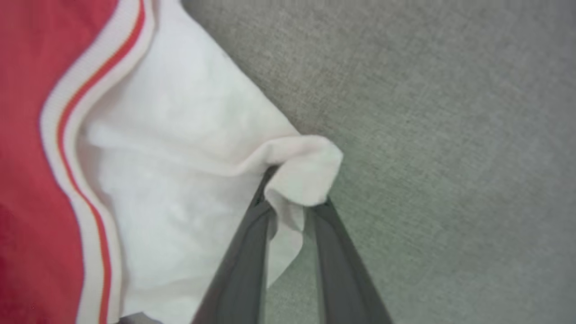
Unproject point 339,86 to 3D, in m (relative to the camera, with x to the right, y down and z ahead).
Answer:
(0.020, -0.029, 0.085)

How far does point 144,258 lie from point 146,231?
1.5cm

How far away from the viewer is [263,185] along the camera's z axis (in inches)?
3.33

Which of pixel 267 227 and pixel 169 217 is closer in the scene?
pixel 267 227

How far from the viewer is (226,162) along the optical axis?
0.284 ft

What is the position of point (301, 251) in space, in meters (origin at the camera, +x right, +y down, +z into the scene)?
(0.007, 0.044, 0.105)

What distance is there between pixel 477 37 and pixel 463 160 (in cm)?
5.1

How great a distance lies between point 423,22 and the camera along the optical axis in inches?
3.20

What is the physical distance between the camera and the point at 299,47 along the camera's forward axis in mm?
82

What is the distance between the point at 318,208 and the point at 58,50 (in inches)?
4.27

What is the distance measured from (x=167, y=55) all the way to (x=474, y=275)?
177 millimetres

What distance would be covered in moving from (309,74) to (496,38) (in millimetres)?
78

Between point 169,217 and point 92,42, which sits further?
point 169,217

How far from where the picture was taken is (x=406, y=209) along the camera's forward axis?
100 mm

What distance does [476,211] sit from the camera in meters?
0.101

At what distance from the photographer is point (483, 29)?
0.083 metres

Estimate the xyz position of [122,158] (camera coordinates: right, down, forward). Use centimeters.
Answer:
(-6.6, -0.1, 8.6)

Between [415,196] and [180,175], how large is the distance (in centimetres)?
10.3

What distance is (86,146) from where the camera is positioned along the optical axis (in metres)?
0.084

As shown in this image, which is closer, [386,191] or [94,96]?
[94,96]

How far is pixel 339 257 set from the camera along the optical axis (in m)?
0.062
